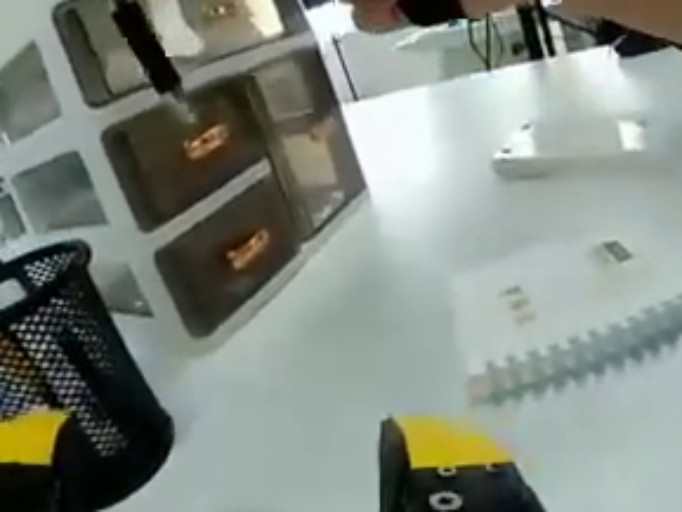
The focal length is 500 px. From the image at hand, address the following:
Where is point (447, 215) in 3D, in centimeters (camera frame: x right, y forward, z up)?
(7.6, 34.8, 2.6)

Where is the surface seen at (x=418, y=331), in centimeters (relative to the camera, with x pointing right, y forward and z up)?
(3.9, 24.1, -3.7)

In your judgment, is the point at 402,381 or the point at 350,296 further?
the point at 350,296

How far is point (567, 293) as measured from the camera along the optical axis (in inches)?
8.04

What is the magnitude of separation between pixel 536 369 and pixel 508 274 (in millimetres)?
66

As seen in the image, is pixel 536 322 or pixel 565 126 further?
pixel 565 126

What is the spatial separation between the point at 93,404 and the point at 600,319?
0.204 m

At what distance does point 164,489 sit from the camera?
18.4 centimetres

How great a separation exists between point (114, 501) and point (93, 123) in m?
0.182

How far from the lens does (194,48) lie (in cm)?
27.1

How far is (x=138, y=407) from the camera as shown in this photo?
0.199m

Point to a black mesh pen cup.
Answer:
(50, 359)

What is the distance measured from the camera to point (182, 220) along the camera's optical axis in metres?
0.265

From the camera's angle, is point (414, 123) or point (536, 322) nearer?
point (536, 322)

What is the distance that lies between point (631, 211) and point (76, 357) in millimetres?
295

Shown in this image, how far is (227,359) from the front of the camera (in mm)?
268

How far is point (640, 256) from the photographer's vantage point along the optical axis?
0.667 ft

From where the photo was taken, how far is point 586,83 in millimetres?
525
